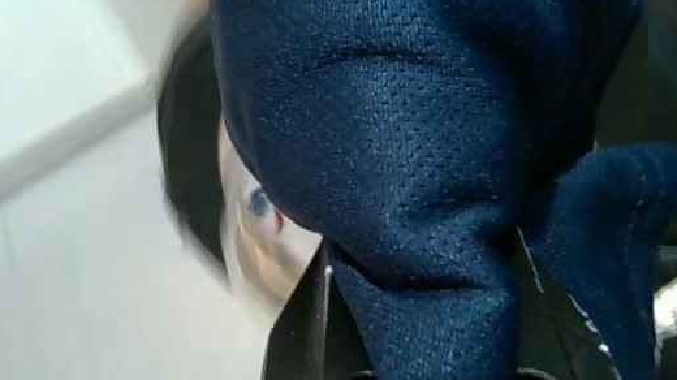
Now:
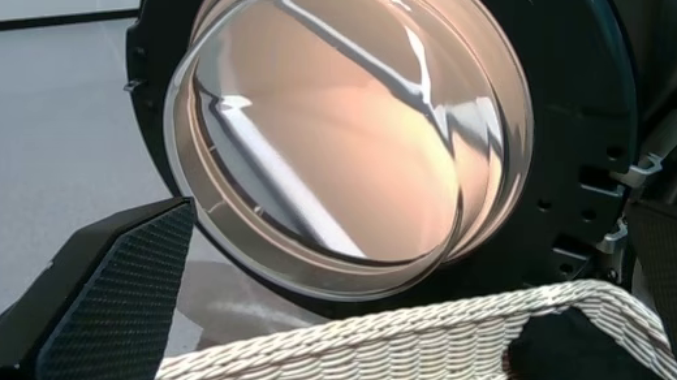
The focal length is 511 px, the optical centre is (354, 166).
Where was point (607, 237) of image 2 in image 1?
out of view
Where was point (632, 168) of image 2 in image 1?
out of view
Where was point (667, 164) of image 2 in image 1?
out of view
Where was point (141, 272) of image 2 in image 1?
on the gripper
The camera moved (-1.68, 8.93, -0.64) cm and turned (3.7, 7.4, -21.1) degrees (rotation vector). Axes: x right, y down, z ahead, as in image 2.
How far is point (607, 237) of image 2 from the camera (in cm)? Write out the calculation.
In image 1: out of view, so can't triangulate
Depth by eye ≈ 38.6 cm
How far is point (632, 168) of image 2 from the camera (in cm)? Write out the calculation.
In image 1: out of view, so can't triangulate
Depth by eye ≈ 35.1 cm
